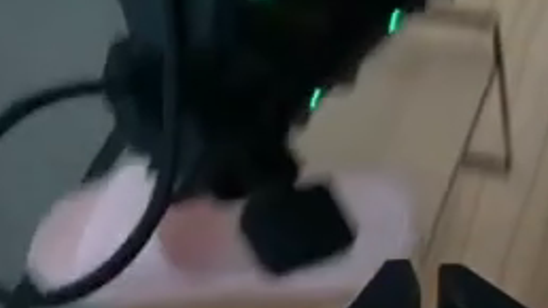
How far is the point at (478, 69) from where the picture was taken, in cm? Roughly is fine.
around 48 cm
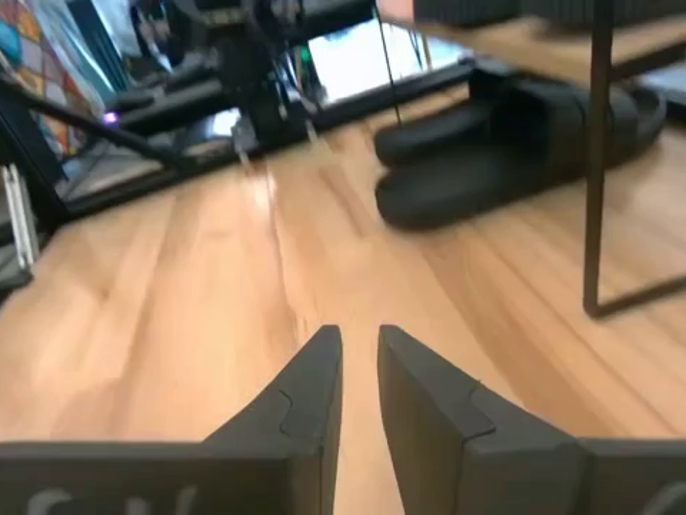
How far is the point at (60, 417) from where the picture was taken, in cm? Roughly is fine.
around 33 cm
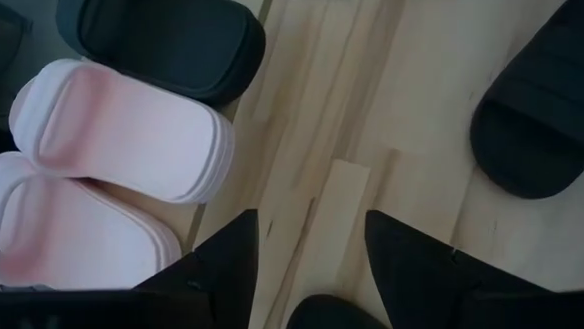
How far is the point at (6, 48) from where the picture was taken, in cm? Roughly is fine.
around 214 cm
